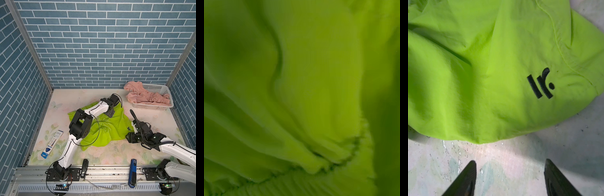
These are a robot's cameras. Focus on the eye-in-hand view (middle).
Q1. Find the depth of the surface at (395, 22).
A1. 12.7 cm.

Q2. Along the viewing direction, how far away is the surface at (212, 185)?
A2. It's about 13.0 cm away.

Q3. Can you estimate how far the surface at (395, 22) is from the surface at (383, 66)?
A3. I'd say 1.9 cm.

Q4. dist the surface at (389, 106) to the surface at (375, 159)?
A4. My estimate is 2.5 cm.

